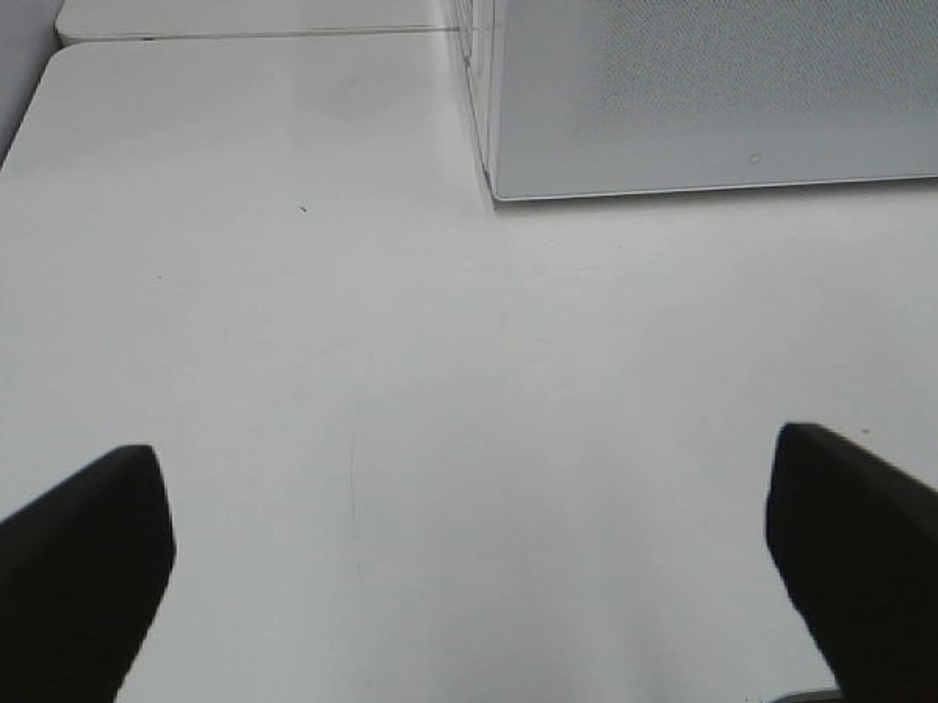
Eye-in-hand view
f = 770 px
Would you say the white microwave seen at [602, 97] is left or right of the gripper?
Should be right.
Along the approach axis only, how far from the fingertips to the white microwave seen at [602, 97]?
38.6 cm forward.
